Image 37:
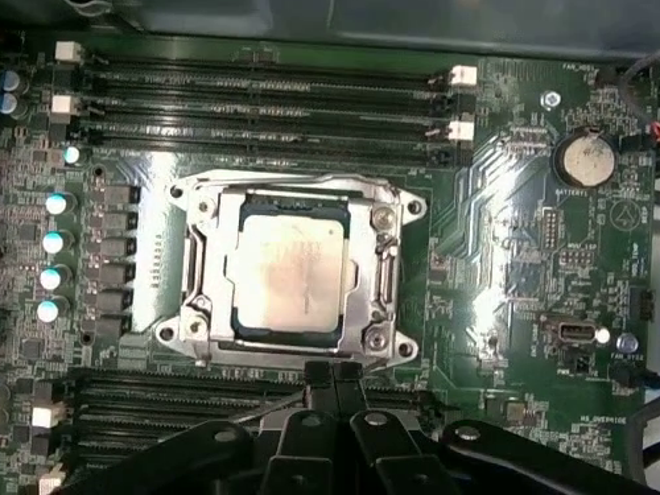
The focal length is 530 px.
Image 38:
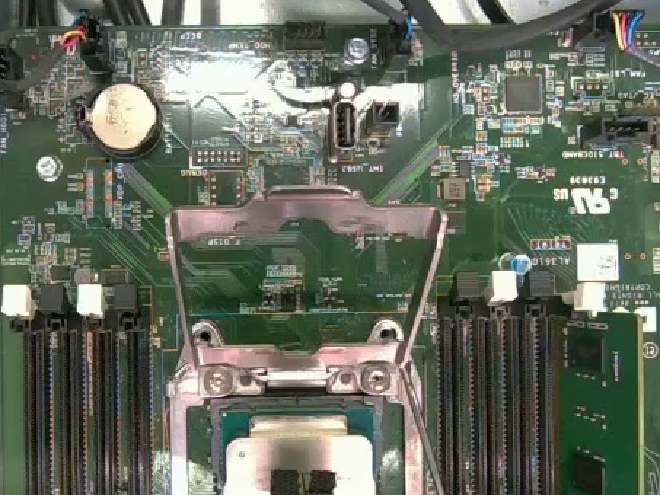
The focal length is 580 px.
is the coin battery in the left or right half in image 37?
right
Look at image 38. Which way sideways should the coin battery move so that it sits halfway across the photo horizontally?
right
